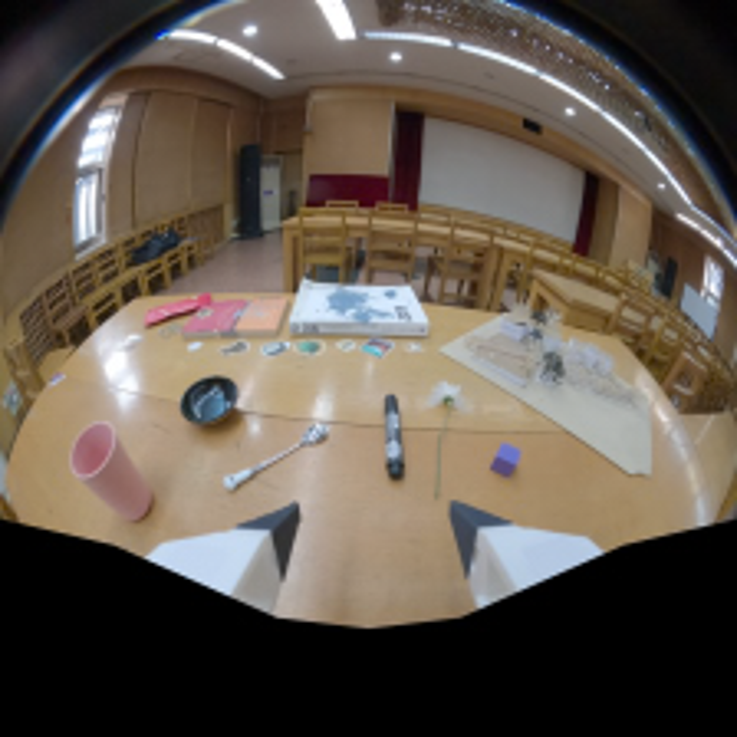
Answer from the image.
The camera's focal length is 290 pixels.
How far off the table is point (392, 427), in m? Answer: 0.020
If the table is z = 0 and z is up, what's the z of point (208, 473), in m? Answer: 0.000
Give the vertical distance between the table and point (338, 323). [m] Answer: 0.026
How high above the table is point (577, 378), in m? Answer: 0.017
